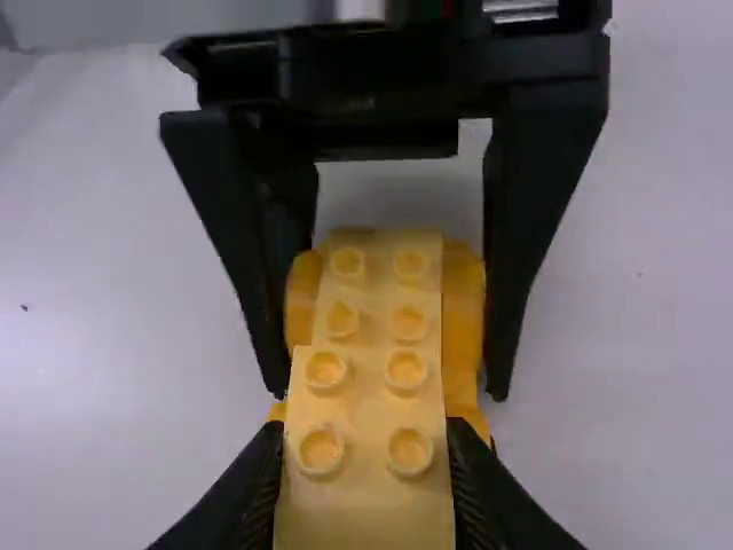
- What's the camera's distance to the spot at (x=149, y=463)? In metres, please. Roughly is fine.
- The depth is 0.14 metres.
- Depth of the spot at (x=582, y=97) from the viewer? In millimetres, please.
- Looks like 86 millimetres.
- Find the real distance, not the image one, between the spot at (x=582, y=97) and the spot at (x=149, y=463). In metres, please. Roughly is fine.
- Looks like 0.15 metres.
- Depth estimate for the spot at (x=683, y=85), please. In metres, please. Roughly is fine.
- 0.19 metres, roughly.
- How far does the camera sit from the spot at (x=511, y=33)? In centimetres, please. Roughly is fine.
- 10 centimetres.
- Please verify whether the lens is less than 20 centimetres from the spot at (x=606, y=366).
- yes
